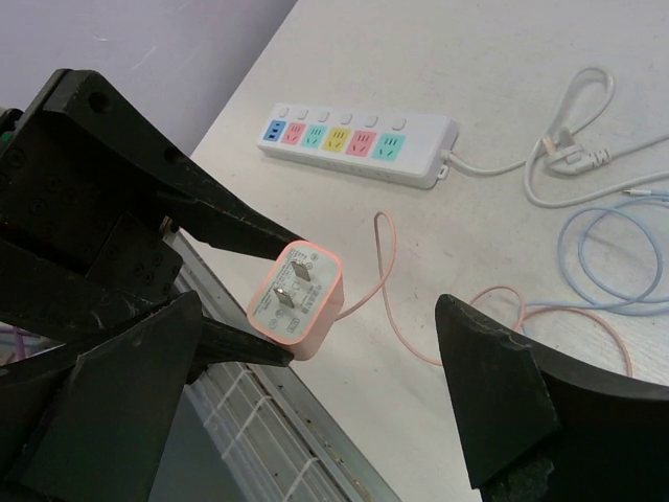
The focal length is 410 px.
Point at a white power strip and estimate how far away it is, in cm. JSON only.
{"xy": [361, 143], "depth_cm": 50.2}
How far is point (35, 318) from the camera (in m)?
0.134
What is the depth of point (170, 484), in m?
0.527
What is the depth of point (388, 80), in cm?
55.7
